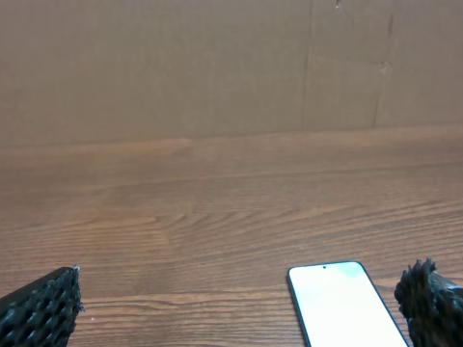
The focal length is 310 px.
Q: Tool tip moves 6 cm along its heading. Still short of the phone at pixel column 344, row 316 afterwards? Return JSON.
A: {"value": true}
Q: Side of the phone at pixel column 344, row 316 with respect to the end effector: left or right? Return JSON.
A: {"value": "right"}
